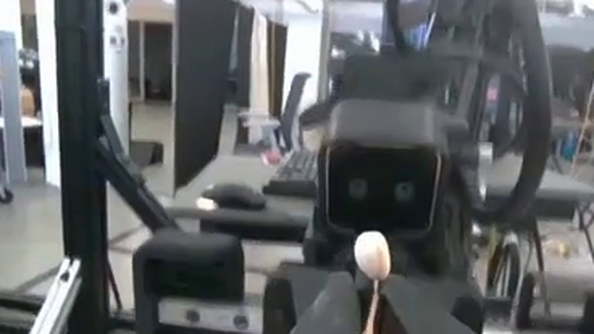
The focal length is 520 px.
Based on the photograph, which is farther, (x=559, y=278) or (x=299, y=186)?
(x=299, y=186)

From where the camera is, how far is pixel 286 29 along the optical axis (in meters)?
4.616

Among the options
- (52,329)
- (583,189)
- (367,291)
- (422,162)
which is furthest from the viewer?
(583,189)

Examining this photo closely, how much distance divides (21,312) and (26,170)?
408.9cm

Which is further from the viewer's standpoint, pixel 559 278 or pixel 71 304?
pixel 71 304

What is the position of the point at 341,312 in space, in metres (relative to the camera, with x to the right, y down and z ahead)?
(0.007, 0.024, 0.083)

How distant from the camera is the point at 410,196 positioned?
197mm

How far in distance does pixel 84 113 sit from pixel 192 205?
16.49 inches

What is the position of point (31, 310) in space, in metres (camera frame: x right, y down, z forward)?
(-0.312, 0.169, 0.612)

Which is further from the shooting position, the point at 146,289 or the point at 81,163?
the point at 81,163

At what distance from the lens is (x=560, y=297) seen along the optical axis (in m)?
0.188

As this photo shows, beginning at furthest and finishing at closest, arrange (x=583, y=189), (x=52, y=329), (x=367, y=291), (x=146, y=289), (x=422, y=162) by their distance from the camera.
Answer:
(x=583, y=189), (x=52, y=329), (x=146, y=289), (x=422, y=162), (x=367, y=291)

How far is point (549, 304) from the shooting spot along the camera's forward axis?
0.188 m

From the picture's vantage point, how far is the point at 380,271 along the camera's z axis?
0.331 feet

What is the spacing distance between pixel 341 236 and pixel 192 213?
0.717m

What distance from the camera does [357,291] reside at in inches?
3.75

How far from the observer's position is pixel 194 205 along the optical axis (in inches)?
35.96

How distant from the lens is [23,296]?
638mm

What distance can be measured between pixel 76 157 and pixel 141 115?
4.500 m

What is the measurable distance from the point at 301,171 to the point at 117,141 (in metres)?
0.614

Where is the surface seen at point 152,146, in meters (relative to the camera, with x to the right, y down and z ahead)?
(-1.320, -0.184, 4.867)

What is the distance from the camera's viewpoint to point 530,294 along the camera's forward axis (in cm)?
19.2

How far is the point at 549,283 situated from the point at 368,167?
0.270 ft
